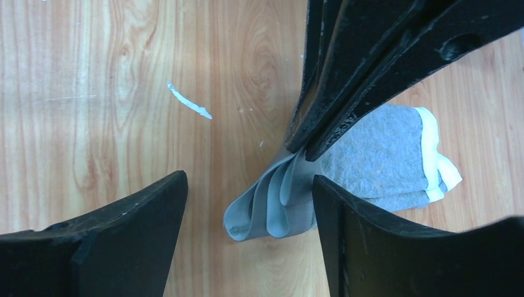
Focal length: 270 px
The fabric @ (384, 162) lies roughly 5 in from the fingertips.
